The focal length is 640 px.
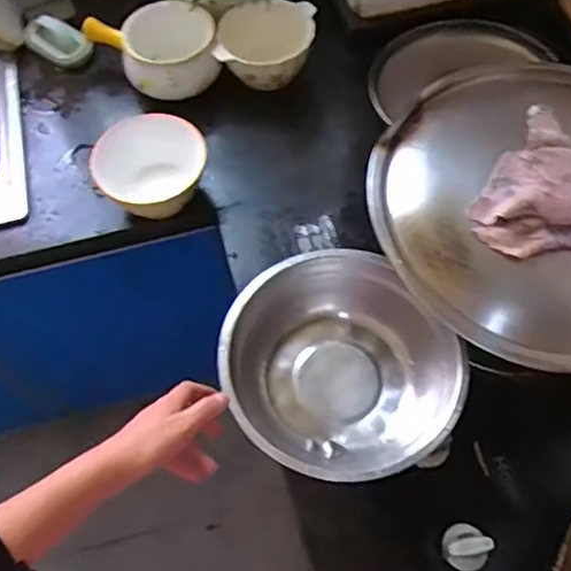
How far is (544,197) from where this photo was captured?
54.7 cm

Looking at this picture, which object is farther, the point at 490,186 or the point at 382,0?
the point at 382,0

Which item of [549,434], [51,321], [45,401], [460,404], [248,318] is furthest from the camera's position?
[45,401]

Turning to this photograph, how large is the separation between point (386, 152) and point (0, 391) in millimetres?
899

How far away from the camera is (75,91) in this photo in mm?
881

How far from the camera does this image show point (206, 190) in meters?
0.801

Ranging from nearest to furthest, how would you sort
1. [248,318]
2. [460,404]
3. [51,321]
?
[460,404] → [248,318] → [51,321]

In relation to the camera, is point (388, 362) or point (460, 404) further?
point (388, 362)

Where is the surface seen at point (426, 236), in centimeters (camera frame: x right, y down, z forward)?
(12.6, -4.4, 57.1)

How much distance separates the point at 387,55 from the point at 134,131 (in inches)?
13.11

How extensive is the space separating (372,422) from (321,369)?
0.079 m

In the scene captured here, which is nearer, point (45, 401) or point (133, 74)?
point (133, 74)

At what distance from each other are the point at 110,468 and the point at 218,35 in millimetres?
584

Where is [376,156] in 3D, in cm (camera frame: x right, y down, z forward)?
(8.7, -12.3, 60.9)

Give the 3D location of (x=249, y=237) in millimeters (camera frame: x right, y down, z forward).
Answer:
(-45, -61, 807)

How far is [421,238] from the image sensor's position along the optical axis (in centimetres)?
57.2

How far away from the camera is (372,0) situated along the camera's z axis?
0.828 m

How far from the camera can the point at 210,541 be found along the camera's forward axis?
1.330 meters

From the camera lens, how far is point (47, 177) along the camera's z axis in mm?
829

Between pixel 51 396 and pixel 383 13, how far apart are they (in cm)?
91.8

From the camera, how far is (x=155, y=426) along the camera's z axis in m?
0.522

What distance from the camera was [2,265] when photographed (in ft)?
2.604

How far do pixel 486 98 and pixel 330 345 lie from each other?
0.300 metres
